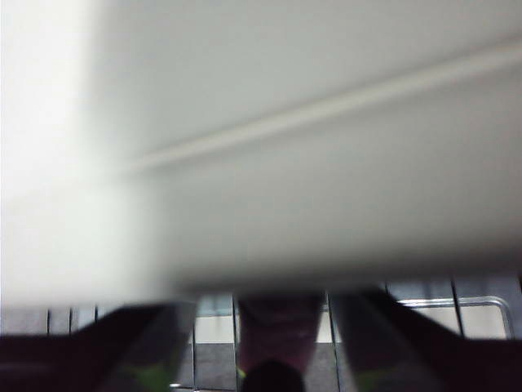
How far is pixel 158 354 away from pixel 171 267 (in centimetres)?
3.9

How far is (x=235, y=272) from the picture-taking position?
0.064 m

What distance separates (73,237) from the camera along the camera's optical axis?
0.072 m

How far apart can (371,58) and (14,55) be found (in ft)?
0.250

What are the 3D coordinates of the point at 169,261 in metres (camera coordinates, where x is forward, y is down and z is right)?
(0.067, 0.012, -0.018)

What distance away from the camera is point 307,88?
60mm

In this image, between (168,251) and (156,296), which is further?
(156,296)

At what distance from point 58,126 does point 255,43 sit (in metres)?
0.042

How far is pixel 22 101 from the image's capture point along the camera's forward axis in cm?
7.6

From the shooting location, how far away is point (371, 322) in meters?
0.096

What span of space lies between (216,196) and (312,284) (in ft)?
0.073

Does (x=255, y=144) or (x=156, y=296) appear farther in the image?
(x=156, y=296)

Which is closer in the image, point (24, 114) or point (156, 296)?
point (24, 114)

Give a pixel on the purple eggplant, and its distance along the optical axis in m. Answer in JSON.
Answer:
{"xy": [277, 338], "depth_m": 0.085}

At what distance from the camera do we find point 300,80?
6.1 cm

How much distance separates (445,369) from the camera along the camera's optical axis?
66 millimetres

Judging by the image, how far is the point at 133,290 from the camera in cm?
7.0

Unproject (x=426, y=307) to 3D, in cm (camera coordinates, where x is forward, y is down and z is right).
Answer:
(19.6, 6.0, 8.4)
